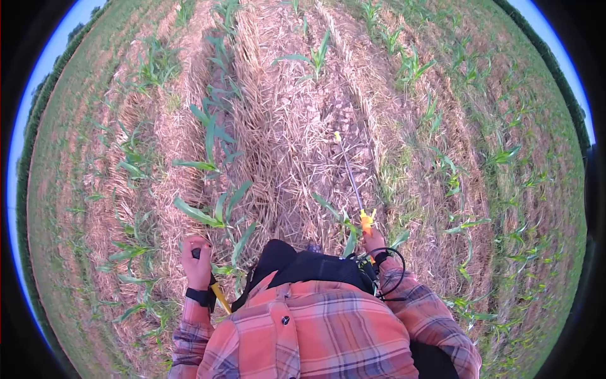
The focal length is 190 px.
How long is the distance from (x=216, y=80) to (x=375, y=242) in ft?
5.514

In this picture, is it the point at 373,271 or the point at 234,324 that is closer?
the point at 234,324

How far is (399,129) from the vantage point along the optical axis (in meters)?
1.256

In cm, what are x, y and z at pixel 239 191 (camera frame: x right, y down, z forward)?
(-34.0, -1.4, 98.4)

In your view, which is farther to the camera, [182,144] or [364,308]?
[182,144]

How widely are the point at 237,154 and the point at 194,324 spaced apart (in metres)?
1.065

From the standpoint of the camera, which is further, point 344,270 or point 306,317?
point 344,270

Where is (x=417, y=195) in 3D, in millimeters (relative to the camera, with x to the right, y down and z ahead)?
(798, 8, 1207)

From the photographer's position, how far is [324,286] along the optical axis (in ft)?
1.013

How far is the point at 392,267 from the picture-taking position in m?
0.447

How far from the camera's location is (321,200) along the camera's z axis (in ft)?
3.314

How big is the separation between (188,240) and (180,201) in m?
0.589

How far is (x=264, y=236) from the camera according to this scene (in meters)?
1.189

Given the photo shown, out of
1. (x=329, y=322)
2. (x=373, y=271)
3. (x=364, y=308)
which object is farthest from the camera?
(x=373, y=271)

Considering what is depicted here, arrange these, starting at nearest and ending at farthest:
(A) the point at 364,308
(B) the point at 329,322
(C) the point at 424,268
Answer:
1. (B) the point at 329,322
2. (A) the point at 364,308
3. (C) the point at 424,268

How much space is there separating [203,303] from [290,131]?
3.875ft

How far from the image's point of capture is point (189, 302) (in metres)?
0.301

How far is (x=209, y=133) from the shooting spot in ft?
2.913

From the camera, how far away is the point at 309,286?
1.015ft

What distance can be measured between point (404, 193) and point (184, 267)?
1.305 metres

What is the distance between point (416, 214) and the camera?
1.180 metres

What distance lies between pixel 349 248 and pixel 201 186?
101.7cm

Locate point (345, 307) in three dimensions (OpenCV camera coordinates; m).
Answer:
(0.054, 0.150, 0.223)
